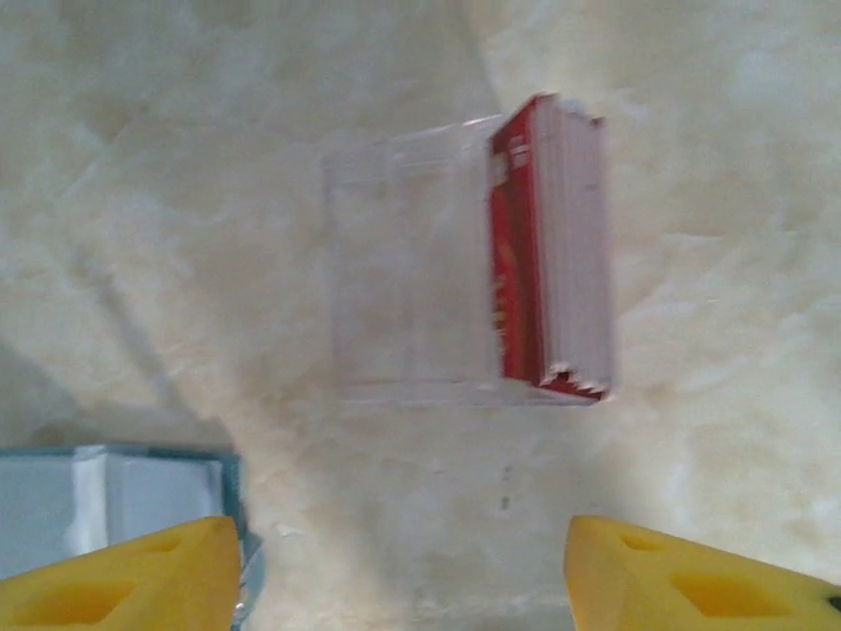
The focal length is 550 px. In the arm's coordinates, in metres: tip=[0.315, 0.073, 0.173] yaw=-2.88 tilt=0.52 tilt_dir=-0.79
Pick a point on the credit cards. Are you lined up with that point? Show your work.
Credit cards: at (544, 264)
Where the gripper would land: (496, 412)
Offset right in the picture ≈ 0.023 m
Offset up in the picture ≈ 0.057 m
Picture right, in the arm's axes = (cos(yaw), sin(yaw)) = (cos(-2.88), sin(-2.88)) = (-0.966, -0.259)
Picture up, in the arm's axes = (-sin(yaw), cos(yaw)) = (0.259, -0.966)
Move = offset right · picture right + offset up · picture up = 0.023 · (-0.966, -0.259) + 0.057 · (0.259, -0.966) = (-0.007, -0.061) m
New position = tip + move = (0.315, 0.073) + (-0.007, -0.061) = (0.308, 0.012) m
Length of the move = √((-0.007)² + (-0.061)²) = 0.061 m
Lined up (within 0.02 m)? 0.061 ≥ 0.02, so no
